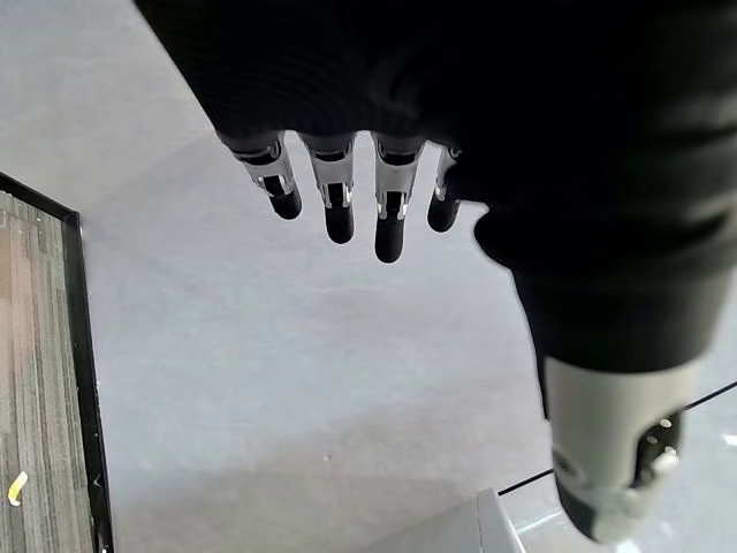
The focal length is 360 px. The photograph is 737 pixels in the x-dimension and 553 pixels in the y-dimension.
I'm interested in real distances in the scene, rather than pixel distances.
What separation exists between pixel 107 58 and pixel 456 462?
100.9 cm

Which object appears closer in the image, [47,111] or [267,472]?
[267,472]

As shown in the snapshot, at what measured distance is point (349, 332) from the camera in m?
0.663

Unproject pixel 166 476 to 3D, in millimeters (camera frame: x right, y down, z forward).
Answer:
(-372, 318, 644)

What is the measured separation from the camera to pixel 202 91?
0.127m

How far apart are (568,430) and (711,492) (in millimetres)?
541

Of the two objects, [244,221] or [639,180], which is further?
[244,221]

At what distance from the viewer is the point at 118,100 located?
0.803 metres

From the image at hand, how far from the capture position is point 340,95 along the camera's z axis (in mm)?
115

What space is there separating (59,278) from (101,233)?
0.141 meters

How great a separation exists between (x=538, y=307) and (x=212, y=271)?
2.533 ft

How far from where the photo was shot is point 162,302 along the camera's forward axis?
77.5 centimetres

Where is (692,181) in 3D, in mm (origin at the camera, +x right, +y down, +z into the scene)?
(75, -28, 86)

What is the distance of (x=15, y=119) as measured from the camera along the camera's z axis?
74.6 centimetres

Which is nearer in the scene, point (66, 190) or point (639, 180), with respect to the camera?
point (639, 180)

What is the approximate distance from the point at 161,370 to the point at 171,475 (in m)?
0.197

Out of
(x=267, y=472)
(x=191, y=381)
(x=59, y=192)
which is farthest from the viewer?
(x=59, y=192)

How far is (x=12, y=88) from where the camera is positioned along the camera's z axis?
700 millimetres

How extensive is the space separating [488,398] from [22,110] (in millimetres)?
1077

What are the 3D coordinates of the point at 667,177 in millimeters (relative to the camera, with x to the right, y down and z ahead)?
(69, -28, 86)

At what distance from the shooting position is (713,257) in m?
0.094

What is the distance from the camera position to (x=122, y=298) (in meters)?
0.801

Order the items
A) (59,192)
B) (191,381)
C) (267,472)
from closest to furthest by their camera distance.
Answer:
(267,472), (191,381), (59,192)
